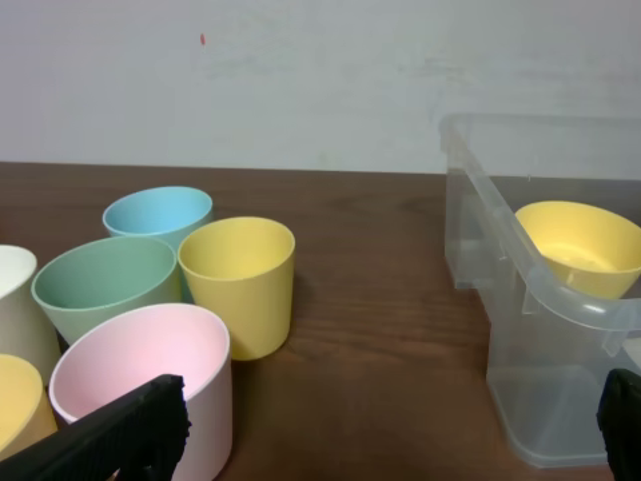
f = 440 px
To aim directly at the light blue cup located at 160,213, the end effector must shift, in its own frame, down.
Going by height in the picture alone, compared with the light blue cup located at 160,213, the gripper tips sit lower.
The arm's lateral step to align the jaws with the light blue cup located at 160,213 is 186 mm to the left.
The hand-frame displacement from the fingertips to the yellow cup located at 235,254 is 114 mm to the left, 83 mm down and 223 mm forward.
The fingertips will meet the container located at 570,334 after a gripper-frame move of 80 mm to the right, 44 mm down and 77 mm forward.
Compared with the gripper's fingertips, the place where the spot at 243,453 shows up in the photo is lower.
